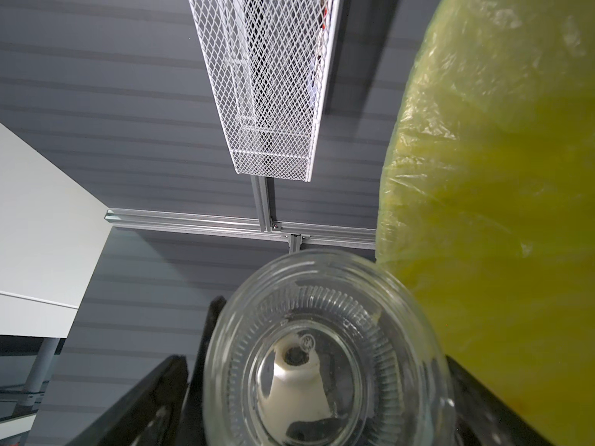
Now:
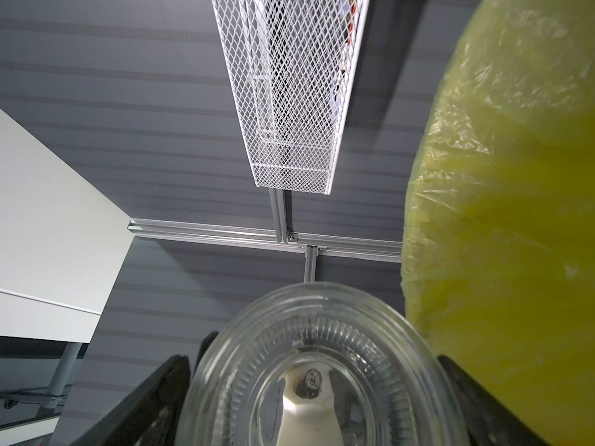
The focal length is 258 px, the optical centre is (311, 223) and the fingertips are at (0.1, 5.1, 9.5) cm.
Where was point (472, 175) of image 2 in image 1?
[441, 160]
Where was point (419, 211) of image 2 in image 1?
[392, 196]
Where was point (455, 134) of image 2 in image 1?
[425, 121]
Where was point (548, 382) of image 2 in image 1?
[503, 348]
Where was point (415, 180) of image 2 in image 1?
[388, 166]
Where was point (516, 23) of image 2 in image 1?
[477, 14]
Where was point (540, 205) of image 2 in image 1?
[500, 189]
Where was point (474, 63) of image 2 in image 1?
[441, 52]
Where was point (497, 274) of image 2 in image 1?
[462, 254]
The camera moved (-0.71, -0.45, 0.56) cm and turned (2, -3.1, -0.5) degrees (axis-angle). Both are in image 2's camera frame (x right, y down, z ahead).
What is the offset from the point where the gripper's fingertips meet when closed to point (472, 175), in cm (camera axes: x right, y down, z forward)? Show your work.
Match in image 1: (441, 160)
Lens distortion: small
With the camera's turn undone = (441, 160) rotated by (-2, 3.1, 0.5) degrees = (458, 169)
Parallax in x = 458 − 472 = -14 px
Pixels from centre = 458 − 311 = 147 px
Depth = (focal length × move right − pixels from centre × move ahead) ÷ parallax = (258 × (-0.71) − 147 × 0.56) ÷ (-14) = (-183.18 − 82.32) ÷ (-14) = -265.5 ÷ (-14) = 19.0 cm
Right of the camera ≈ 12.0 cm
Down from the camera ≈ -3.3 cm
From the fingertips = (right, down, depth) − fingertips = (12.0, -3.3, 19.0) − (0.1, 5.1, 9.5) = (11.9, -8.4, 9.5) cm
Between the fingers? no
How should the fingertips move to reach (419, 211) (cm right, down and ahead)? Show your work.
Match in image 1: (392, 196)
Lens distortion: small
With the camera's turn undone = (392, 196) rotated by (-2, 3.1, 0.5) degrees = (408, 205)
Parallax in x = 408 − 419 = -11 px
Pixels from centre = 408 − 311 = 97 px
Depth = (focal length × move right − pixels from centre × move ahead) ÷ parallax = (258 × (-0.71) − 97 × 0.56) ÷ (-11) = (-183.18 − 54.32) ÷ (-11) = -237.5 ÷ (-11) = 21.6 cm
Right of the camera = (x − centre x) × depth ÷ focal length = (419 − 311) × 21.6 ÷ 258 = 9.0 cm
Down from the camera = (y − centre y) × depth ÷ focal length = (211 − 223) × 21.6 ÷ 258 = -1.0 cm
From the fingertips = (right, down, depth) − fingertips = (9.0, -1.0, 21.6) − (0.1, 5.1, 9.5) = (8.9, -6.1, 12.1) cm
Between the fingers? no
